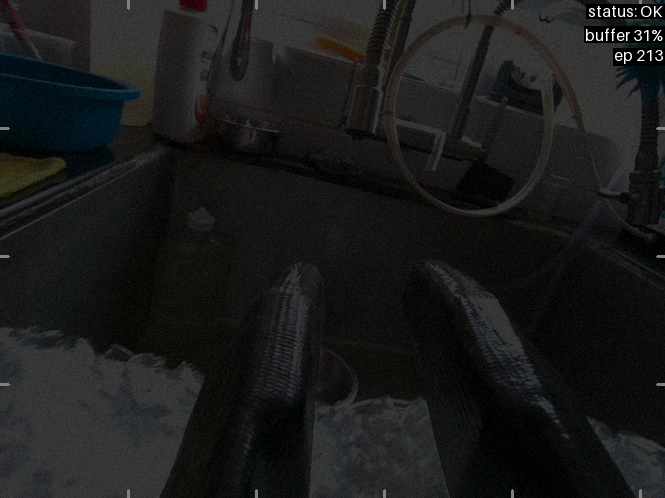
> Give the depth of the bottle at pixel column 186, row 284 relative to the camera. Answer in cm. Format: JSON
{"value_cm": 47.7}
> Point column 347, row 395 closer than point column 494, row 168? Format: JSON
{"value": true}
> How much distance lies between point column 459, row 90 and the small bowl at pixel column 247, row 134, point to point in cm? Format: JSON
{"value_cm": 27.3}
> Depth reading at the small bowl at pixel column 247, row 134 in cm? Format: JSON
{"value_cm": 48.6}
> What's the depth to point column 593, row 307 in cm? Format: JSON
{"value_cm": 49.9}
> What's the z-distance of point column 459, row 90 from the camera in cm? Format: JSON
{"value_cm": 52.6}
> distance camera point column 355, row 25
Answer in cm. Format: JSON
{"value_cm": 55.7}
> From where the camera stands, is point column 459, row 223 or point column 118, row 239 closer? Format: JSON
{"value": "point column 118, row 239"}
